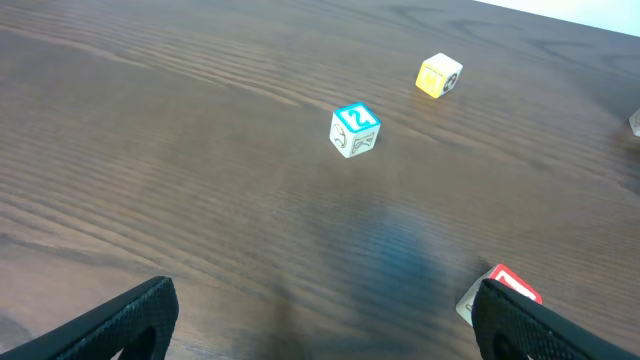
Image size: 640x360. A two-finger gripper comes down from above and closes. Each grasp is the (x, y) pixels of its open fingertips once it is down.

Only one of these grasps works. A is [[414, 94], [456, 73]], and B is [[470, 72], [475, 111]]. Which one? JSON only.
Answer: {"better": "A", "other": "misses"}

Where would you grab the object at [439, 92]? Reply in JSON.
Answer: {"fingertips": [[395, 77], [473, 87]]}

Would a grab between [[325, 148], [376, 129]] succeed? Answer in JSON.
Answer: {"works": true}

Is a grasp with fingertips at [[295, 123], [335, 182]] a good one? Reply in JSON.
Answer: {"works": false, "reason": "misses"}

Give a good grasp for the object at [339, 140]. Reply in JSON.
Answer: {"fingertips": [[323, 150], [384, 136]]}

